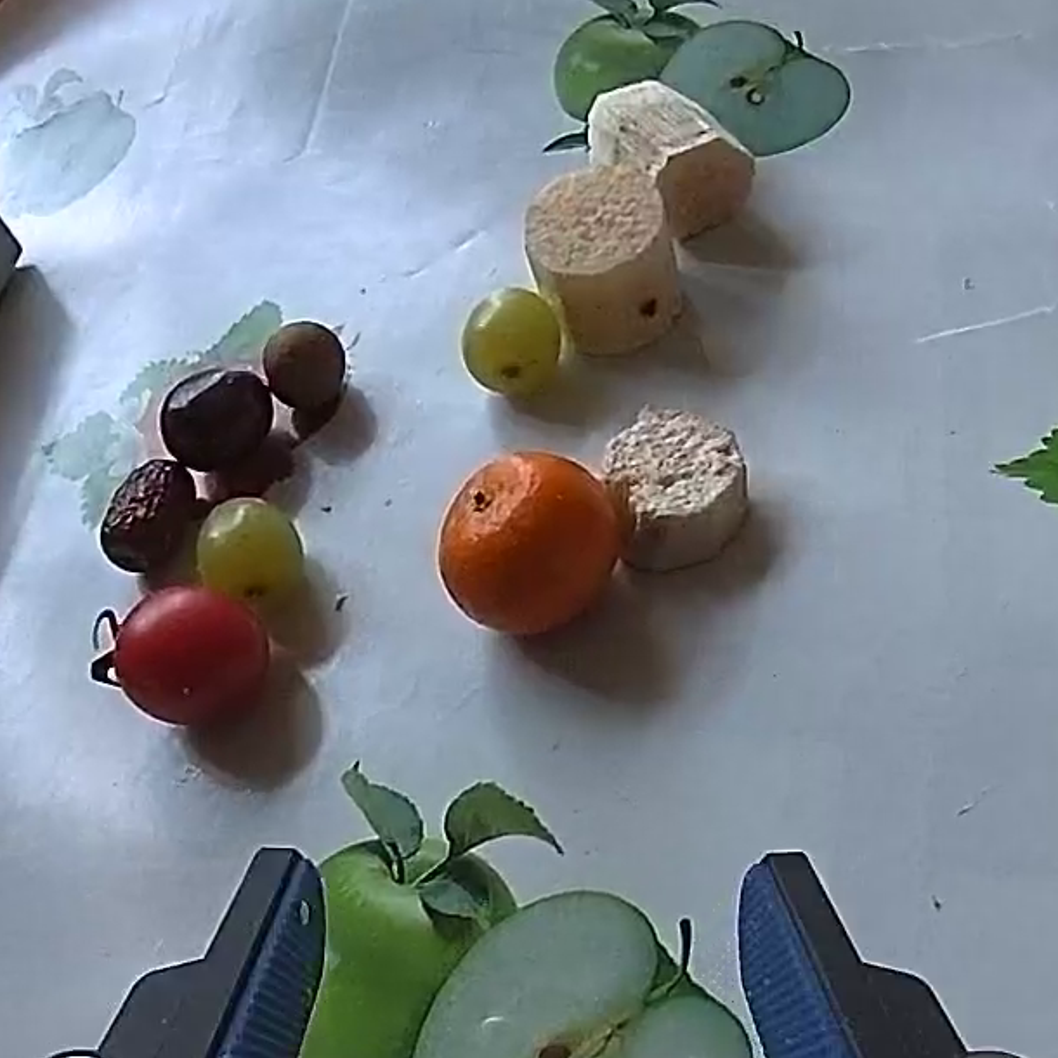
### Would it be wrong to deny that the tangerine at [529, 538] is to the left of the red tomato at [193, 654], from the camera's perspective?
no

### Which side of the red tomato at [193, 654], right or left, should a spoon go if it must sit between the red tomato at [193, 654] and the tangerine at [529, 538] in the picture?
right

